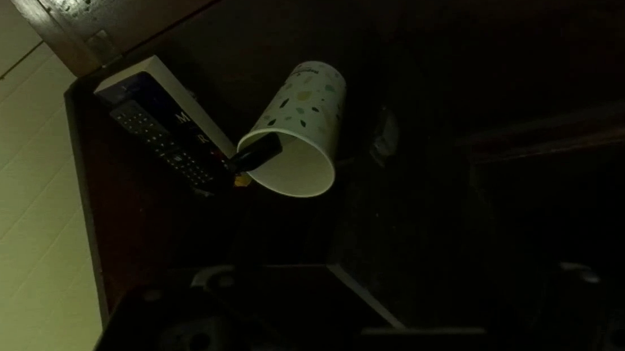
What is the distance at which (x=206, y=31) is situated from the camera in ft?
1.36

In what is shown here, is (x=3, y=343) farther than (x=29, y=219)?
No

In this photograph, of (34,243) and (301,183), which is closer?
(301,183)

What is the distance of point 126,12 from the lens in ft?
1.40

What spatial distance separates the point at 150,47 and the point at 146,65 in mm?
22

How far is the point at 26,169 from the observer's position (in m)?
0.87

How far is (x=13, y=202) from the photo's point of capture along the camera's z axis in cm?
83.4

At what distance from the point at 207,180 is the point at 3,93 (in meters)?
0.64

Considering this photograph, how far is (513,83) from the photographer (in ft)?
1.20

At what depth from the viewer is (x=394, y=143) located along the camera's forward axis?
0.30 metres

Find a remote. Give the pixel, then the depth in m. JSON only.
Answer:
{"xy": [163, 147], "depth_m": 0.490}

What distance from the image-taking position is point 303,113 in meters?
0.35

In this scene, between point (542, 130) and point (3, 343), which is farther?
point (3, 343)

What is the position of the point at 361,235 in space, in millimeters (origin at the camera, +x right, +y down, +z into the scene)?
(29, 36, 248)

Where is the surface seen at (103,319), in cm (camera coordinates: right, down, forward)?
(-26.5, 18.3, 51.4)

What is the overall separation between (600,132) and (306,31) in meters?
0.28

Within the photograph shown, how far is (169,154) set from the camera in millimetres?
497

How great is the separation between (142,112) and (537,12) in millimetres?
383
